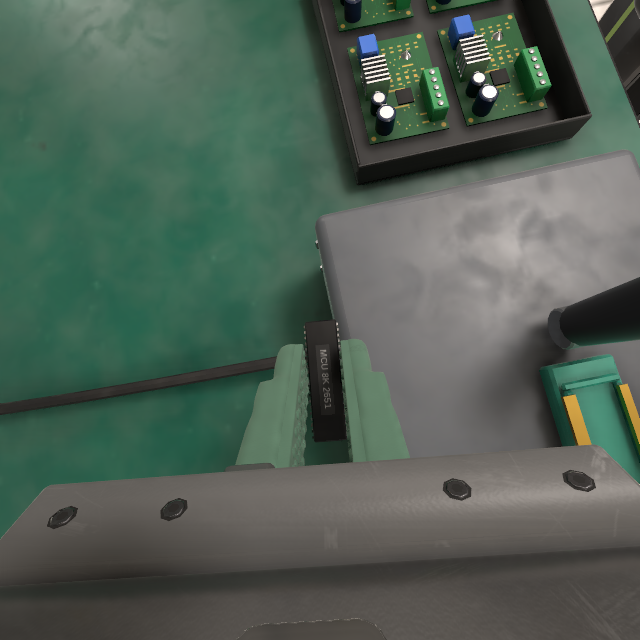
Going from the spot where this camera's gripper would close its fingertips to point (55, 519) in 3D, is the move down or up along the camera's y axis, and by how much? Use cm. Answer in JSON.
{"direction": "down", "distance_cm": 1.8}

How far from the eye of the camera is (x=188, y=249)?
1.075 ft

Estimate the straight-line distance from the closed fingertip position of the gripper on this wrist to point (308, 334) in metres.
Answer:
0.014

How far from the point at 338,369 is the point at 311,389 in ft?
0.048

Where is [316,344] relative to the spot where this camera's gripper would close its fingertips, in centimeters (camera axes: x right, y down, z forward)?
(-0.3, -0.8, 0.3)

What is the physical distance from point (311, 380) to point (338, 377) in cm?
1.2

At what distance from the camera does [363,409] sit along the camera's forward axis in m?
0.110

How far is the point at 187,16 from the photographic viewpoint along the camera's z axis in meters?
0.370

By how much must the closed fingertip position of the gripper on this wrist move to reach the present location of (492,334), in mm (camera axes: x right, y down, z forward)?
(95, -10, 48)

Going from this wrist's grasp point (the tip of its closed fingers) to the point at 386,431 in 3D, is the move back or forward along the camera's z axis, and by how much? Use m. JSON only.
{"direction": "back", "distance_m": 0.062}

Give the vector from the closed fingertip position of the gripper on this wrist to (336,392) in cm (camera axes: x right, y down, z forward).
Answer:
(0.5, 1.3, -0.2)

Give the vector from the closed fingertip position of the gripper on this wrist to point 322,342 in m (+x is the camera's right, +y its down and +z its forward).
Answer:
(-0.001, -0.008, 0.003)

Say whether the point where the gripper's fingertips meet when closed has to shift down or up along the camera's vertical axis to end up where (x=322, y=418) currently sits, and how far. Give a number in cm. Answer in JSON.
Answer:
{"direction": "down", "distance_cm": 2.4}

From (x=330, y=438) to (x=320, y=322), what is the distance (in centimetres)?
5.0

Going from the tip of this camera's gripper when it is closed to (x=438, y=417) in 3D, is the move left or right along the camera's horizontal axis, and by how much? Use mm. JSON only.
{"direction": "right", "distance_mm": 63}

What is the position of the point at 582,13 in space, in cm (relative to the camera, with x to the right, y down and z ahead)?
(24.1, -28.2, 34.5)

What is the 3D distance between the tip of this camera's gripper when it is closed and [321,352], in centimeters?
0.4

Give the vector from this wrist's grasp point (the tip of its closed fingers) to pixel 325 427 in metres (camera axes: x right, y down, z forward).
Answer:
(0.001, 0.027, -0.004)

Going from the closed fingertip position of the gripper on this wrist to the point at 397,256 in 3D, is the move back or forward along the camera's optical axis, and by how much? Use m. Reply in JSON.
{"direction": "forward", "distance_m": 0.059}

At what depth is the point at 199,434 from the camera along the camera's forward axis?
0.300m
